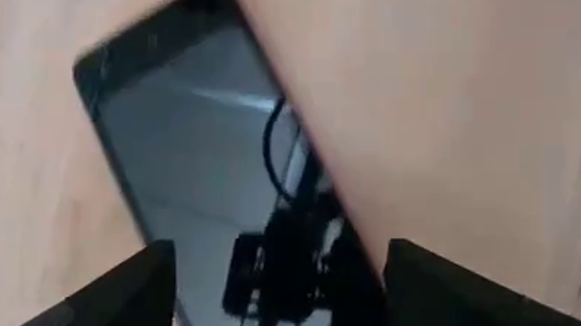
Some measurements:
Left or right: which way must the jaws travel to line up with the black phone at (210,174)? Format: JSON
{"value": "left"}

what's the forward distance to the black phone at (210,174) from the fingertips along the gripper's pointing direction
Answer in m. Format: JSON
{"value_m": 0.073}

